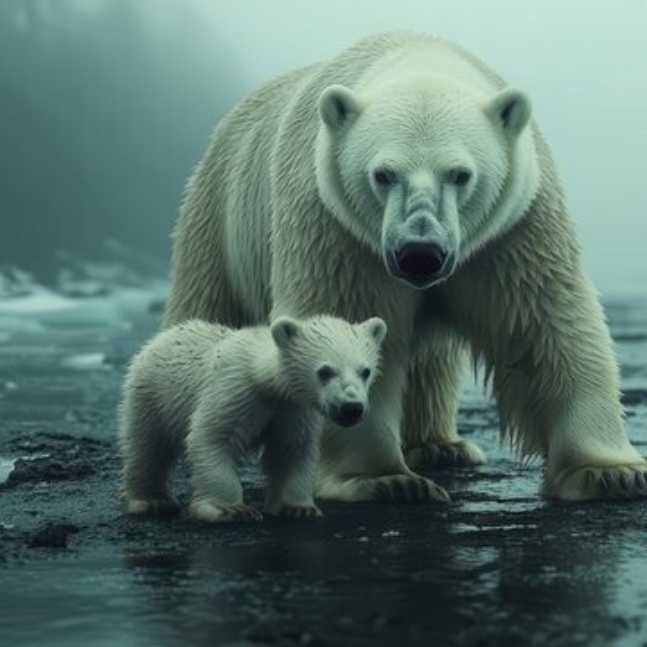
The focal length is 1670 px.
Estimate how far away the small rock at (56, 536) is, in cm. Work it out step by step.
Endpoints: (27, 542), (80, 529)
Physical size ≈ 15.4 cm
Size in the image = √((80 − 27)² + (542 − 529)²) = 55 px
Depth = focal length × physical size ÷ size in the image = 1670 × 15.4 ÷ 55 = 467.6 cm
